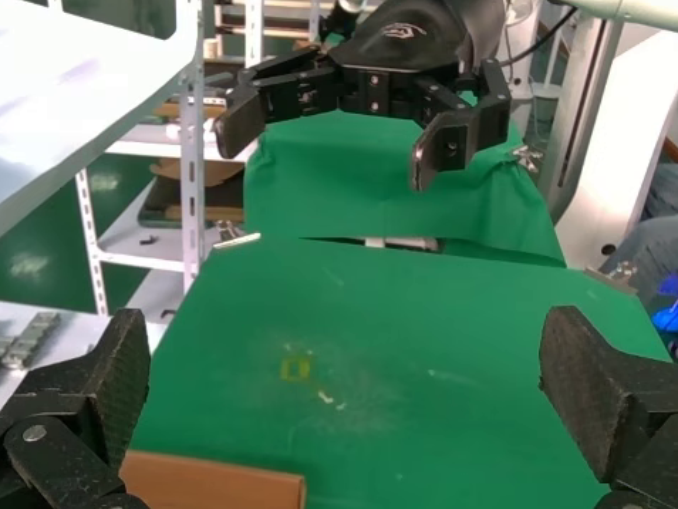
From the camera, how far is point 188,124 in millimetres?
788

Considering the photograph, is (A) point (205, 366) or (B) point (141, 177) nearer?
(A) point (205, 366)

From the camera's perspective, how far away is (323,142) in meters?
1.40

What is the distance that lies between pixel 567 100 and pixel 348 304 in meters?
1.51

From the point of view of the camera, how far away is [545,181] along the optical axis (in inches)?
84.37

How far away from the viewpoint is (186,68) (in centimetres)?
71.4

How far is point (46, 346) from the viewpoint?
2.820 feet

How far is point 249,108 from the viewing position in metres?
0.34

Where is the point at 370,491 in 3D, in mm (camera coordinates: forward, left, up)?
(564, -28, -219)

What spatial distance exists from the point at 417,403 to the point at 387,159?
84.0 cm

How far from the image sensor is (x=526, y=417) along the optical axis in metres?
0.67

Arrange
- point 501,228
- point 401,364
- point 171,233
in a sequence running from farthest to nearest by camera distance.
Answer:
point 171,233 → point 501,228 → point 401,364

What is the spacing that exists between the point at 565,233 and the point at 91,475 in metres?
2.23

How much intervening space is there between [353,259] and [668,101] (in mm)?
1367

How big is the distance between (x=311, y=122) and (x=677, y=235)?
1.12m

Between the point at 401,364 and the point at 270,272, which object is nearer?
the point at 401,364

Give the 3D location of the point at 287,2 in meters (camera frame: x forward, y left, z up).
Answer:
(2.769, 0.232, 1.110)

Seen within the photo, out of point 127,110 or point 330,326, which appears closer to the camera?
point 127,110

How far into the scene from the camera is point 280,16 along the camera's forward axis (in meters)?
2.73

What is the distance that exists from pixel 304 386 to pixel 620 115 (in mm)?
1605

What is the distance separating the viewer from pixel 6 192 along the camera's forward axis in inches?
16.13

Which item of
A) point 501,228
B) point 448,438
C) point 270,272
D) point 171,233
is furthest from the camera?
point 171,233

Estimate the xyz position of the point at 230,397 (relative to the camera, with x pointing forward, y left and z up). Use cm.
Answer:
(65.0, 11.7, -15.3)
